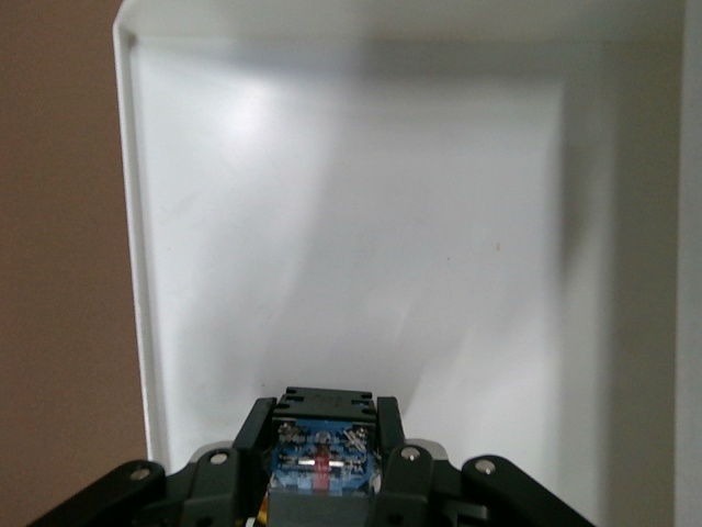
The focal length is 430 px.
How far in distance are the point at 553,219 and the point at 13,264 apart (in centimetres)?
25.8

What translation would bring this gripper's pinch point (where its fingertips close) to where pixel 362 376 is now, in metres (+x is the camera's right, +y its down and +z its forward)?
(0.014, -0.016, 0.003)

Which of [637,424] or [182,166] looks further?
[637,424]

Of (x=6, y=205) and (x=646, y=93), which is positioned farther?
(x=6, y=205)

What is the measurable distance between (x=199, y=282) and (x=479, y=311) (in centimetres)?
10.9

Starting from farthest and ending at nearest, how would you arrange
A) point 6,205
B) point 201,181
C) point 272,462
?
point 6,205
point 201,181
point 272,462

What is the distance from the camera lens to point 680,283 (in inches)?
4.33

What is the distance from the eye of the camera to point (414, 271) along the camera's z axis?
0.544 feet

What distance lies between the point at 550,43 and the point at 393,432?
0.515 feet

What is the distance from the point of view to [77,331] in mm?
221

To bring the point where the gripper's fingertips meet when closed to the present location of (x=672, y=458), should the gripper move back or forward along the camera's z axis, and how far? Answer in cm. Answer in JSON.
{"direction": "forward", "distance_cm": 2.1}

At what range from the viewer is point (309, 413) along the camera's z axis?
137 mm

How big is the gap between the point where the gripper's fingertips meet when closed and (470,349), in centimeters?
6.4

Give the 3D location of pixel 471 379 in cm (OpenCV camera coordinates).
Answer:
(4.8, 4.7, 17.3)

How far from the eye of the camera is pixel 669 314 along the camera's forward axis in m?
0.18

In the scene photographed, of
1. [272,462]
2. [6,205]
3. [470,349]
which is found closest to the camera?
[272,462]

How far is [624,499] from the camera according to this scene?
0.18m

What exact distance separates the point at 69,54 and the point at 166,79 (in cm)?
11.0

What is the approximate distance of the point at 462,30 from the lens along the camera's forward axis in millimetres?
153

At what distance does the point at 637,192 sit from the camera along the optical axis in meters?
0.17

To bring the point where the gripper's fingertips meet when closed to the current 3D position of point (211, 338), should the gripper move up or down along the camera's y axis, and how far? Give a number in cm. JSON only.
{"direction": "up", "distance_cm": 3.3}

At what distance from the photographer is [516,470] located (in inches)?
4.21

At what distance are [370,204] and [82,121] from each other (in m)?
0.16

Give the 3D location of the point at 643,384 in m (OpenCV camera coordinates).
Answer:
(0.124, 0.051, 0.180)

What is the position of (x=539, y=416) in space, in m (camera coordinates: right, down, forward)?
(0.078, 0.064, 0.178)

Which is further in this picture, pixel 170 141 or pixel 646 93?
pixel 646 93

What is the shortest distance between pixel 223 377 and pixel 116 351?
0.10 meters
